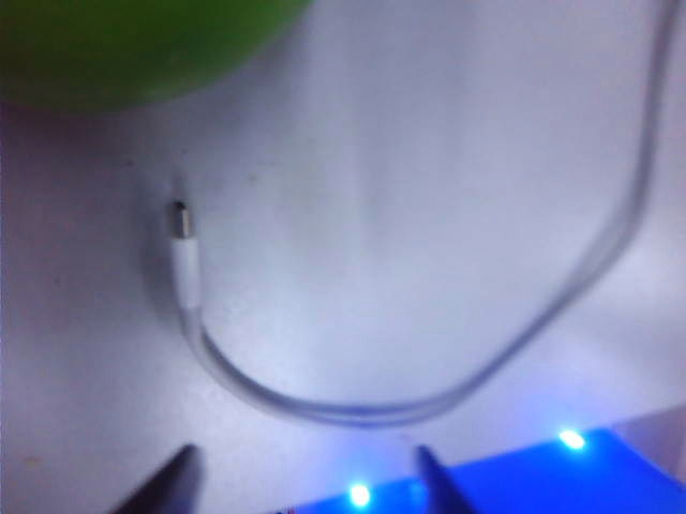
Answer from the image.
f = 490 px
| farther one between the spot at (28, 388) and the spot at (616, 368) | the spot at (616, 368) |
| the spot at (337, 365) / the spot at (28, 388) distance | 8 cm |
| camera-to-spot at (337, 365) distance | 15 cm |
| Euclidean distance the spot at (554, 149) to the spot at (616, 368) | 9 cm |
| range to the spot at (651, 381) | 19 cm |
